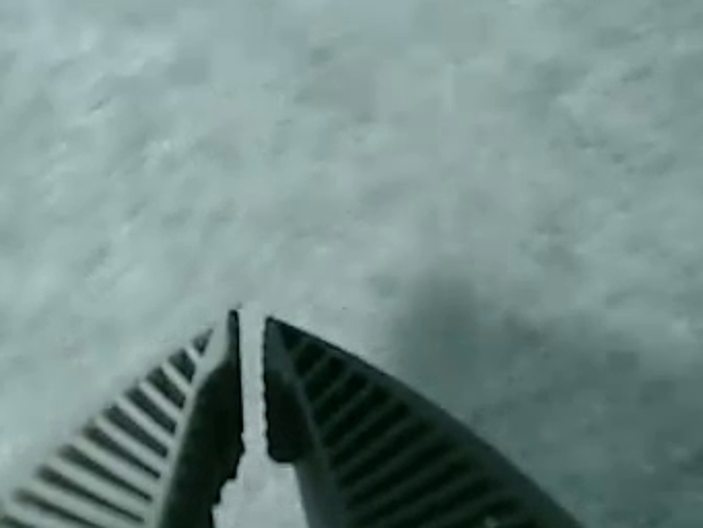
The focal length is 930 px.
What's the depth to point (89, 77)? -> 14.6 centimetres
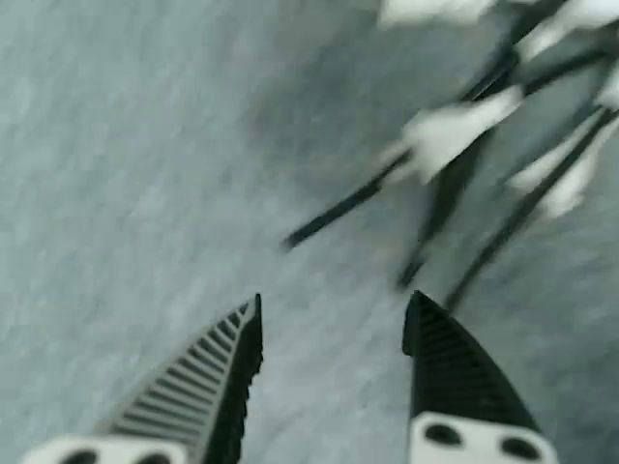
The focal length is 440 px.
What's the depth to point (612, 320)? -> 17.8 centimetres
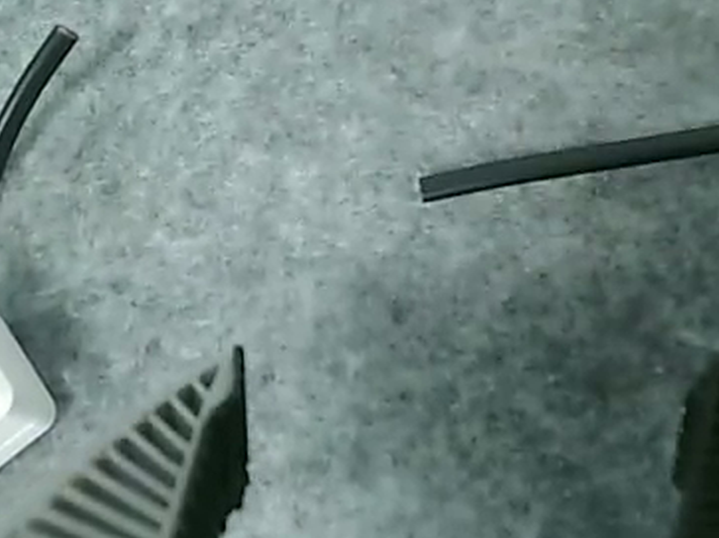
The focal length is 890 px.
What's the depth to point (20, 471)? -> 15.7 centimetres
